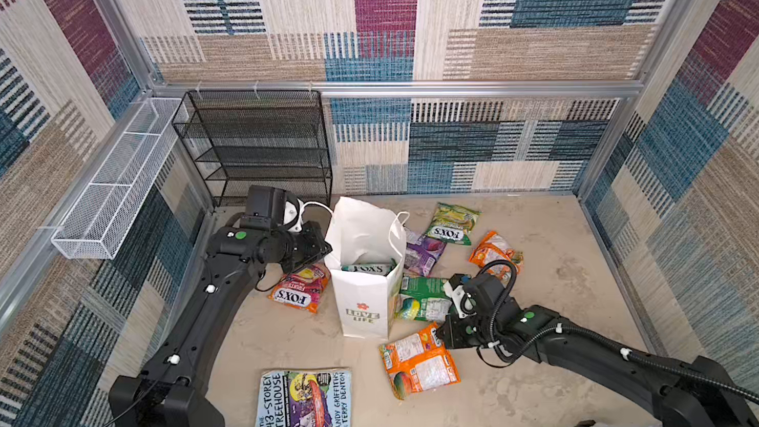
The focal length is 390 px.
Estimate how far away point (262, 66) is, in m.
0.94
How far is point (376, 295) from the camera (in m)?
0.78
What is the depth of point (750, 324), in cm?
71.1
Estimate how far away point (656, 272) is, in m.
0.96
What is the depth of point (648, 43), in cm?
92.2
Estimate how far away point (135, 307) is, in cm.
88.4
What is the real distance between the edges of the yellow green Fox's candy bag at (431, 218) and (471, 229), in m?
0.12
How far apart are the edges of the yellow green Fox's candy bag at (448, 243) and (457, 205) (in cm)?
14.0
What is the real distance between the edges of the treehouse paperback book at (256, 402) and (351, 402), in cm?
19.7
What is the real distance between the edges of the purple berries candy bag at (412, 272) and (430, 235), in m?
0.12
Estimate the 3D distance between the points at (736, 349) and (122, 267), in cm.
125.4
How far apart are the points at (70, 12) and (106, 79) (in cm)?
12.7
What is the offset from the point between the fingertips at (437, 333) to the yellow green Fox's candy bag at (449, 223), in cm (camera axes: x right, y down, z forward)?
7.5, -24.9, 26.9
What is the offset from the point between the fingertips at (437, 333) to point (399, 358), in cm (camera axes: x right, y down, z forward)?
-8.2, 5.7, 0.4
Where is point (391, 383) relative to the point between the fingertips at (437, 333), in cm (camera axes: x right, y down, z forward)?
-10.2, 10.9, -0.3
